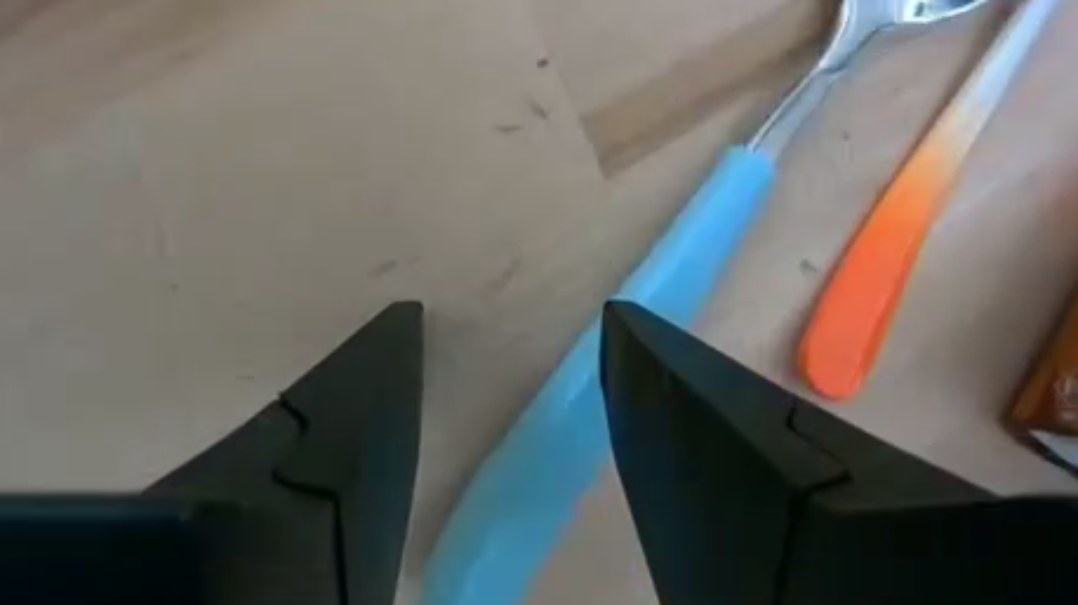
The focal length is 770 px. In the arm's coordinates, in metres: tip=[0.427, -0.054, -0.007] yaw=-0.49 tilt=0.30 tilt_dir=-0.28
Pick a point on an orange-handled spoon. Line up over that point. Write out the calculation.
Orange-handled spoon: at (890, 248)
Going straight down, the gripper lands at: (506, 315)
Gap right in the picture ≈ 0.069 m
Gap up in the picture ≈ 0.004 m
Picture right, in the arm's axes = (cos(yaw), sin(yaw)) = (cos(-0.49), sin(-0.49)) = (0.882, -0.471)
Picture up, in the arm's axes = (-sin(yaw), cos(yaw)) = (0.471, 0.882)
Move = gap right × picture right + gap up × picture up = 0.069 × (0.882, -0.471) + 0.004 × (0.471, 0.882) = (0.063, -0.029) m
Target = tip + move = (0.427, -0.054) + (0.063, -0.029) = (0.490, -0.083) m
Length of the move = √(0.063² + (-0.029)²) = 0.069 m
Lined up to begin with (within 0.02 m)? 0.069 ≥ 0.02, so no
